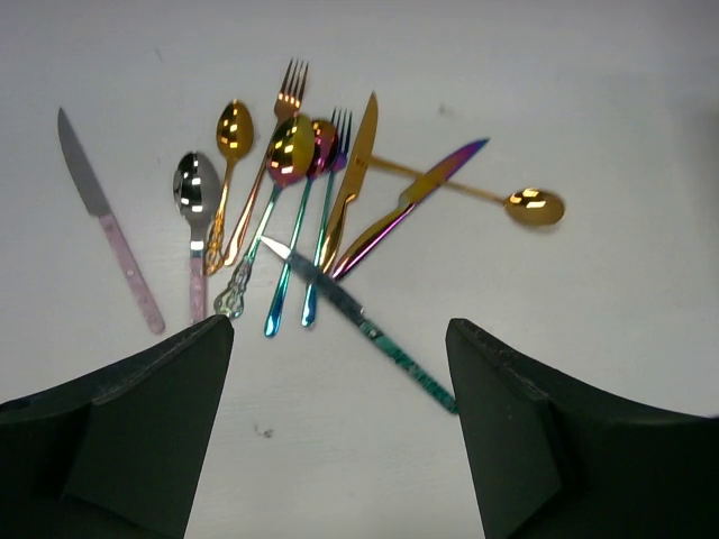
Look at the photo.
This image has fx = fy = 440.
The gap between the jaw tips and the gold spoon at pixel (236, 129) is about 31.5 centimetres.
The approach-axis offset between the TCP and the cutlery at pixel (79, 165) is 24.8 centimetres.
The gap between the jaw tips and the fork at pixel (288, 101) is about 34.7 centimetres.
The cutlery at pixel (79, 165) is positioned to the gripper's left.
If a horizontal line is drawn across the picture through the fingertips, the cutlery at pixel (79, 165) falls above it.
